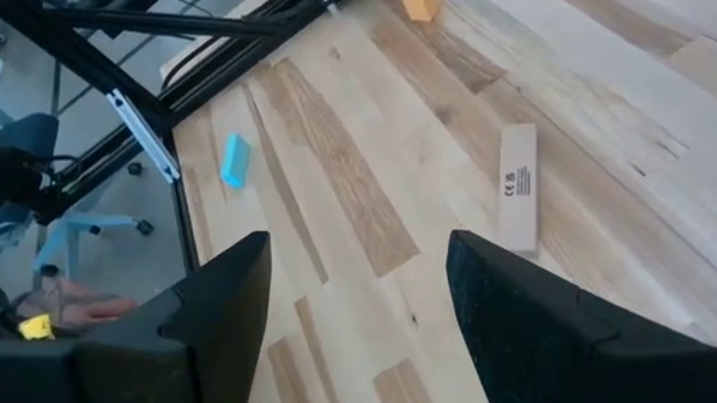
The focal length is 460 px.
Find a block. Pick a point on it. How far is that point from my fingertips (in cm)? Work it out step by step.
Where the fingertips would meet: pixel (362, 252), depth ≈ 10.9 cm
Block: pixel (517, 203), depth ≈ 38.0 cm
Forward = object depth − fingertip depth = 38.0 − 10.9 = 27.1 cm
Right of the fingertips ≈ 15.6 cm
Down from the fingertips ≈ 0.5 cm
Straight-line distance = √(forward² + right² + down²) = √(27.1² + 15.6² + 0.5²) = 31.3 cm
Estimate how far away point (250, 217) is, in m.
0.547
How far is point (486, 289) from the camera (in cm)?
8.4
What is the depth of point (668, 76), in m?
0.383
